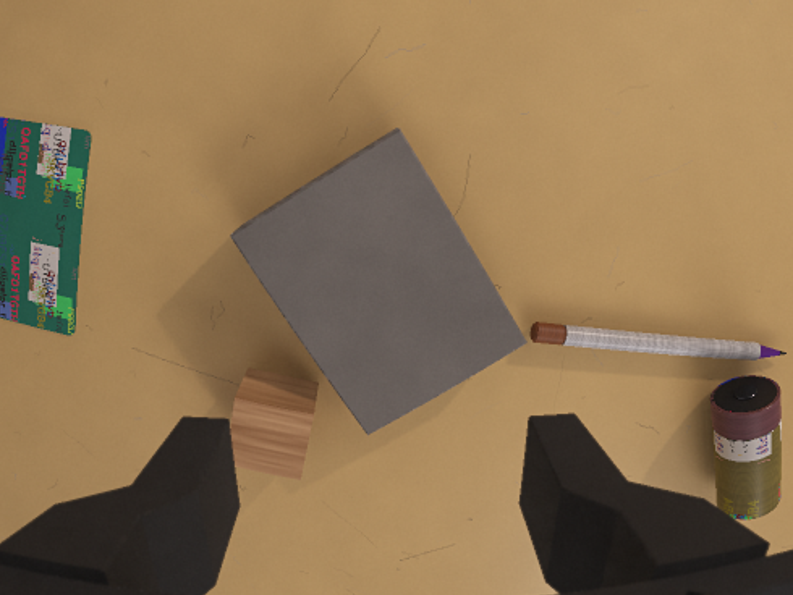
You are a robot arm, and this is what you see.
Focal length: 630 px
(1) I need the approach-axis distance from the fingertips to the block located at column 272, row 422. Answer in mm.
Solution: 102 millimetres.
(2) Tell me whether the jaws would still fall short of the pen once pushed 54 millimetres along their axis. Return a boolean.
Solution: True
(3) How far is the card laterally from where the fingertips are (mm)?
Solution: 144 millimetres to the left.
